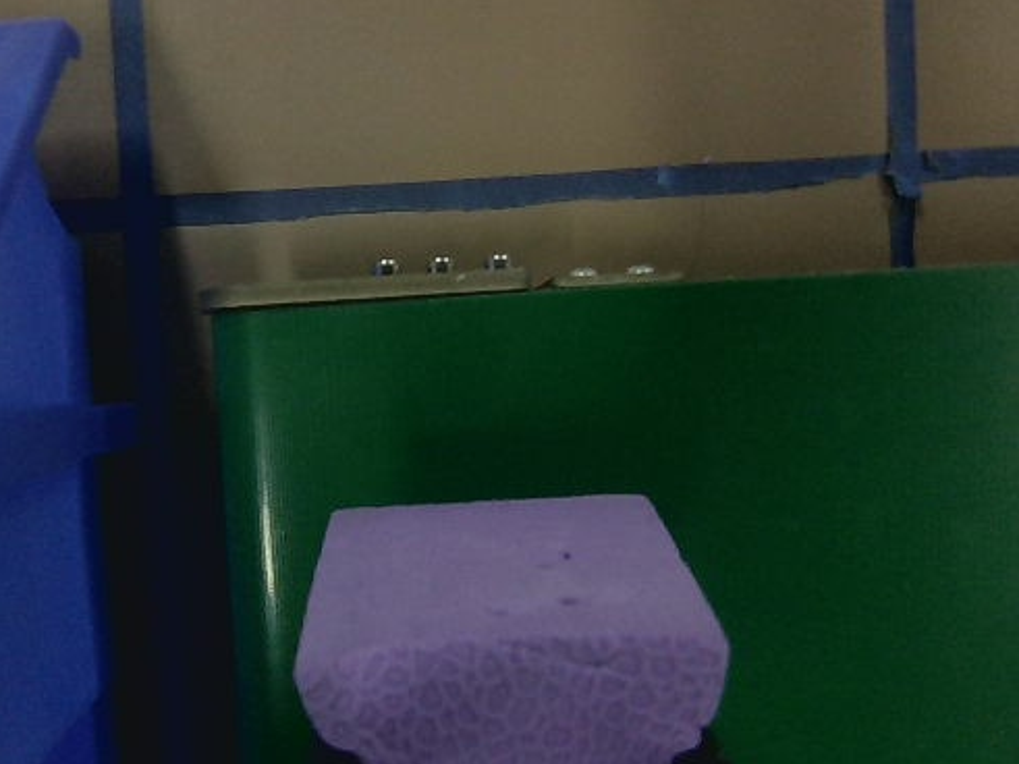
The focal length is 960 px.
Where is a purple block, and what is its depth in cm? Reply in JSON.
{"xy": [515, 659], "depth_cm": 13.3}
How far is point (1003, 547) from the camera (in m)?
0.234
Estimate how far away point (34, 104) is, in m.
0.223
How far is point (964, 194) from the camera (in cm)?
30.0
